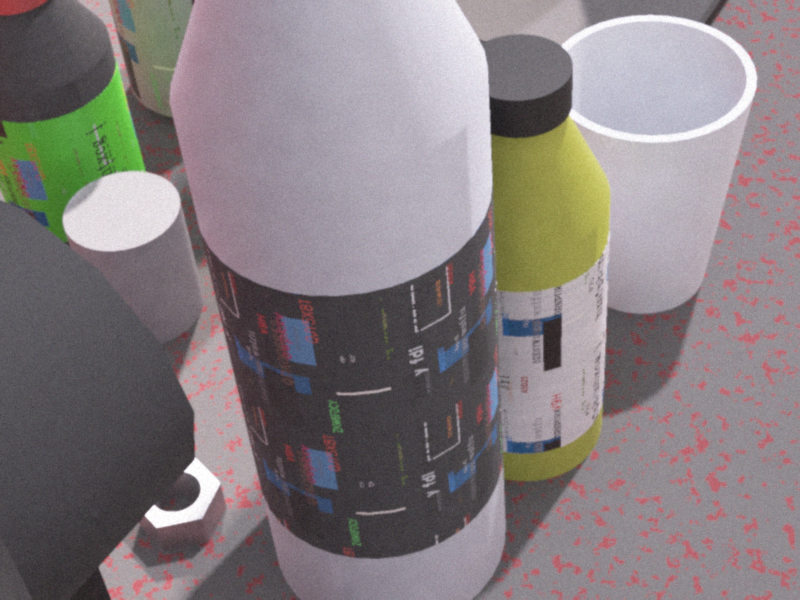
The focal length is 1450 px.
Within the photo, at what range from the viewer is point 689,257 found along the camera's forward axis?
1.702 feet

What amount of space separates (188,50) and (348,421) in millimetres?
107

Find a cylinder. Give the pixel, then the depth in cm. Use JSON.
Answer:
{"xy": [139, 247], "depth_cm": 51.2}

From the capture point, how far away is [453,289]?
36.0 cm

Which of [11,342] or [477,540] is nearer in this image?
[11,342]

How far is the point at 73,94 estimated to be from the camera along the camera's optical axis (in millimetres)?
523

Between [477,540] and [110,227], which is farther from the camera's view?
[110,227]

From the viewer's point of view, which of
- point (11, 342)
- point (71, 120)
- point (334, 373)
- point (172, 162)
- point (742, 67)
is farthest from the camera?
point (172, 162)

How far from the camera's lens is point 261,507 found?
0.490m

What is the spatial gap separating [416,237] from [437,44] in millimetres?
46

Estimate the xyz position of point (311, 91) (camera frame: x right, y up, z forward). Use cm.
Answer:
(-1.9, 4.5, 31.2)

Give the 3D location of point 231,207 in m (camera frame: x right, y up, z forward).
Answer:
(-0.039, 0.021, 0.335)

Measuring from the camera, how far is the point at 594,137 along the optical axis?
475 millimetres

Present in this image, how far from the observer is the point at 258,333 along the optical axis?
14.40 inches

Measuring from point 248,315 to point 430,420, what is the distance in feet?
0.192

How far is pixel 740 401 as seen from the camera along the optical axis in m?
0.506

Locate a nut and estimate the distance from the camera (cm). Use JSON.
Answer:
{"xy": [192, 518], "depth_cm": 47.2}

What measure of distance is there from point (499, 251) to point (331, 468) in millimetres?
78

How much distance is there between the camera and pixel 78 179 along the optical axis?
547 millimetres
